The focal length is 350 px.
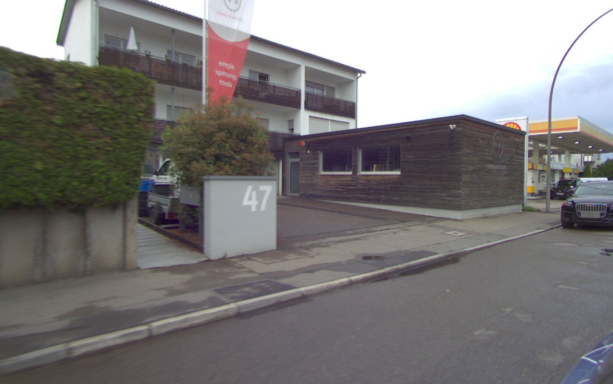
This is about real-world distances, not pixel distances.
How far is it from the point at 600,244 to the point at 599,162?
78.2 metres

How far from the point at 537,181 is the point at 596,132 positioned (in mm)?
5464

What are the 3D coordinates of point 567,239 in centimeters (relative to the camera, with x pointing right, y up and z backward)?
(759, -122, -888)

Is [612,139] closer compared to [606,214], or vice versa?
[606,214]

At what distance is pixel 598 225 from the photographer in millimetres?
12133

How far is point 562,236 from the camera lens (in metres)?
9.55

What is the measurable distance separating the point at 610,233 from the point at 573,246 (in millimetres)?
3831

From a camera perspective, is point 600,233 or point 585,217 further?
point 585,217

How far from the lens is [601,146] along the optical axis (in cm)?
3603

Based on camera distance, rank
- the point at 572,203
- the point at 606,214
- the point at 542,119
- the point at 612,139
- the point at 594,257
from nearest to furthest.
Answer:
the point at 594,257
the point at 606,214
the point at 572,203
the point at 542,119
the point at 612,139

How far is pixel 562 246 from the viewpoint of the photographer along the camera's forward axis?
26.4 feet

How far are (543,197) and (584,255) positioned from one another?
26147 mm

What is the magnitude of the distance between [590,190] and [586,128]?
12.8m

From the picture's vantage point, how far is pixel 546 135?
2767 centimetres

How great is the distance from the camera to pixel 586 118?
2306 cm

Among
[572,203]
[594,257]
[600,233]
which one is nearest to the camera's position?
[594,257]

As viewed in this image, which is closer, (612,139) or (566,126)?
(566,126)

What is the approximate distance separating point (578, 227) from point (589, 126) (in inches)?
672

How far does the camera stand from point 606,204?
11143 mm

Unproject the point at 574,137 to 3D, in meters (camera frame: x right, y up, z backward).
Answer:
(25.17, 4.48, -28.39)

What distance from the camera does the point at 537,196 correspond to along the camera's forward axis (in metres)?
28.3

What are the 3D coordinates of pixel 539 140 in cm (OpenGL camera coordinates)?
(2333, 446, -3011)

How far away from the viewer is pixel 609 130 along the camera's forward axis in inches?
1130
